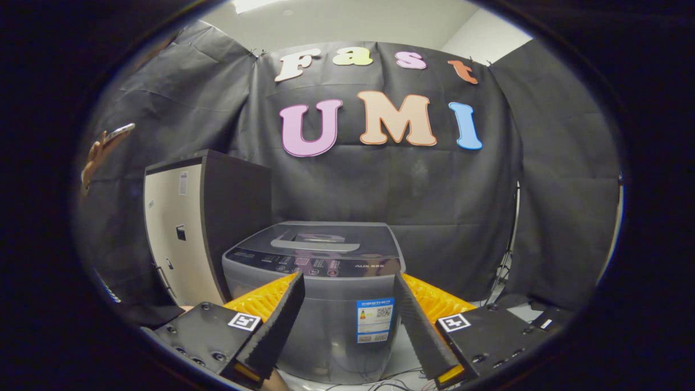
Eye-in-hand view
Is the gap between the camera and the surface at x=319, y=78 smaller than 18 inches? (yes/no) no
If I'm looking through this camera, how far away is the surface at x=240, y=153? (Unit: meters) approx. 0.801 meters
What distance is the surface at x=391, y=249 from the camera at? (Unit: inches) approx. 15.2 inches
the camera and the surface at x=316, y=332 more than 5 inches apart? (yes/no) yes
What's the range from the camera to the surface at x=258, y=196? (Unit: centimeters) approx. 51.7 centimeters
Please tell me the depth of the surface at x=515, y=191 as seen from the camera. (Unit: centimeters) approx. 70.0 centimeters
